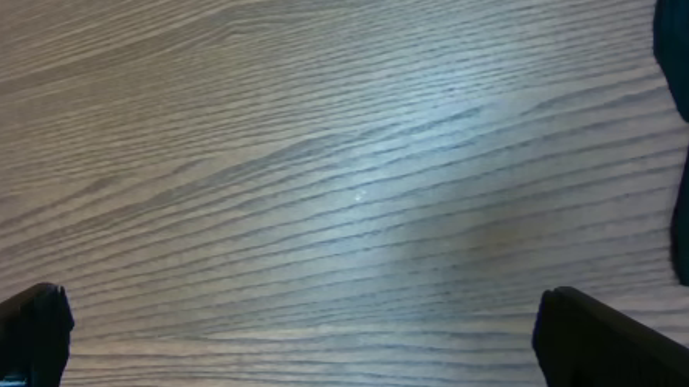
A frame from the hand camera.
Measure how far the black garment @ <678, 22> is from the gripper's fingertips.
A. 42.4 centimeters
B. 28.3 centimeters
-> B.
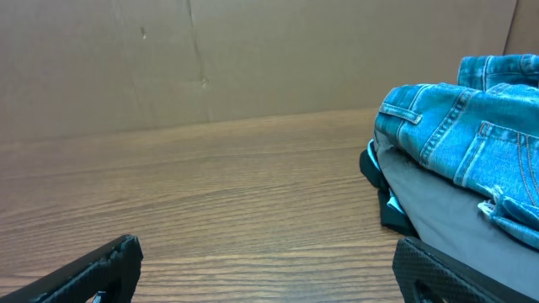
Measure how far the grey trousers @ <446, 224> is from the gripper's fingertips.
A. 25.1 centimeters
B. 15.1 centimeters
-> A.
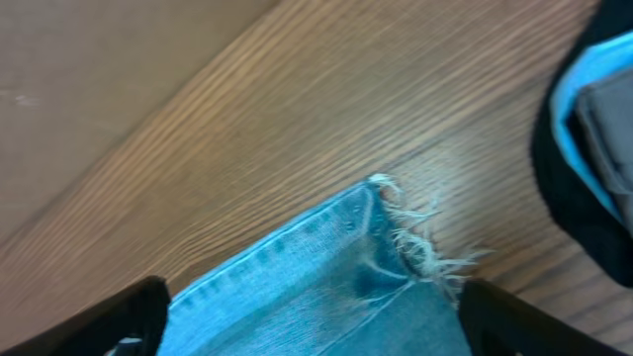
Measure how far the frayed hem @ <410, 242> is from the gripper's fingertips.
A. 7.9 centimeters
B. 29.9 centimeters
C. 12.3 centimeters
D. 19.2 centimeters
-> C.
